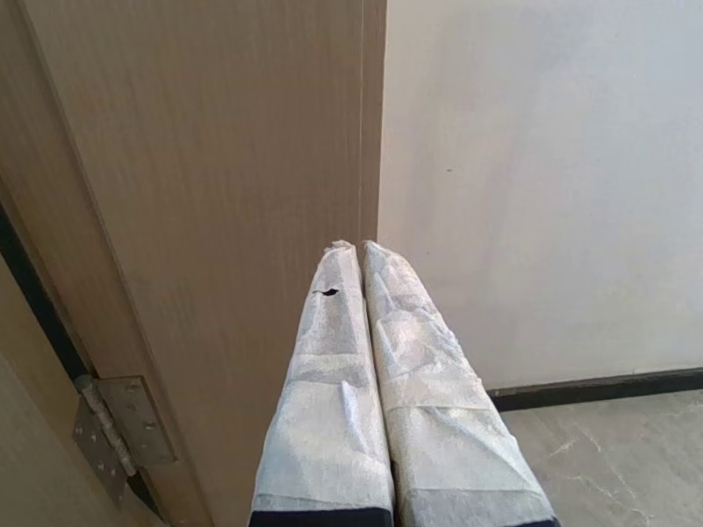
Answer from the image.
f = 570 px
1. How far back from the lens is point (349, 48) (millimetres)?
335 mm
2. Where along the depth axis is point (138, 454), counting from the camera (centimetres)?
58.5 cm
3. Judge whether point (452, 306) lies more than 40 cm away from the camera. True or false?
true
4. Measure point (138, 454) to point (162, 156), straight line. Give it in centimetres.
36.8 cm
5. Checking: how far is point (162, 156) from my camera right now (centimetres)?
36.0 cm
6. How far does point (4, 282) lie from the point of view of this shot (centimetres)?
39.0 cm
